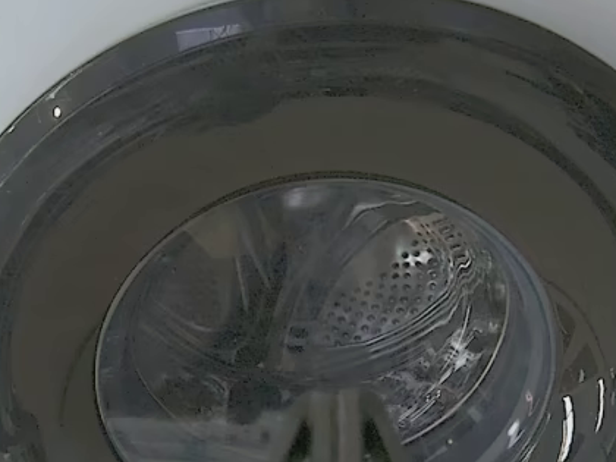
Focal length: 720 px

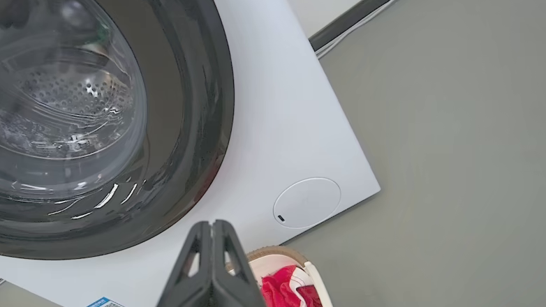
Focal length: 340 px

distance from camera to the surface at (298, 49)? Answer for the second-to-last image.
335 mm
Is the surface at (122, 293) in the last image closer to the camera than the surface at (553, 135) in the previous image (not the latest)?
nope
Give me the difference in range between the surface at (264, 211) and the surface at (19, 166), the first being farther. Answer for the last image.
144 mm
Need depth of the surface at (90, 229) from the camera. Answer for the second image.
454 mm
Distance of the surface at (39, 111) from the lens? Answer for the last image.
396 mm
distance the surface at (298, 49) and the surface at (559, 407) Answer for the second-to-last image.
298 mm
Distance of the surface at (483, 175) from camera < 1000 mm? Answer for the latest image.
yep
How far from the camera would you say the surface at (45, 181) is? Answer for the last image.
429 mm
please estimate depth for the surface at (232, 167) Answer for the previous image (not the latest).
369 mm
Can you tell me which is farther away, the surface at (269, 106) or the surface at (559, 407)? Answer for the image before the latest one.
the surface at (559, 407)
